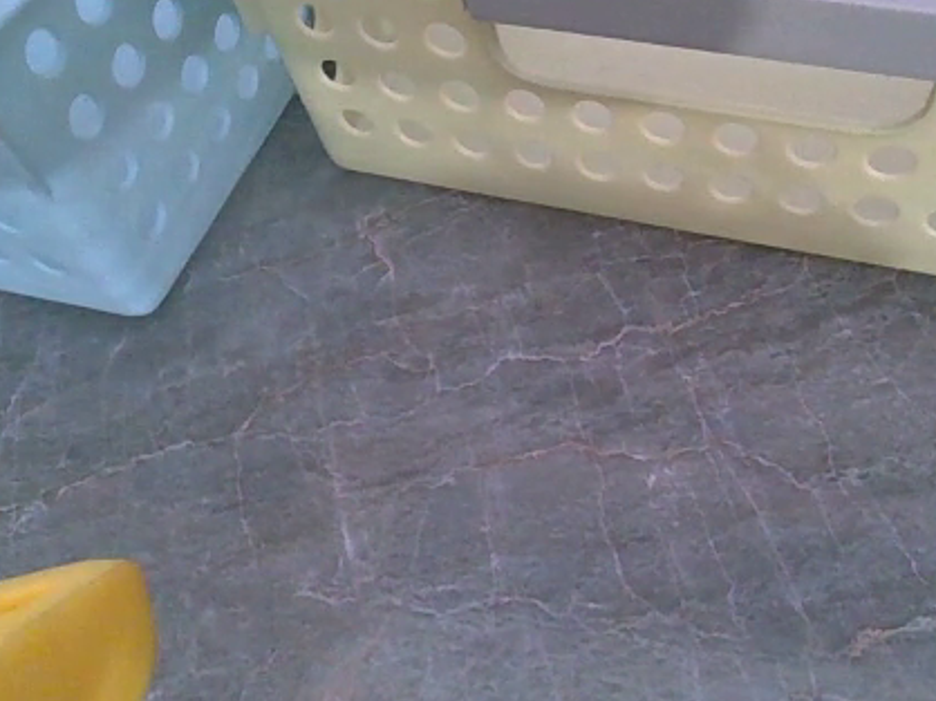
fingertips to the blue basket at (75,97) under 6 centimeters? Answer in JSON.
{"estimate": false}

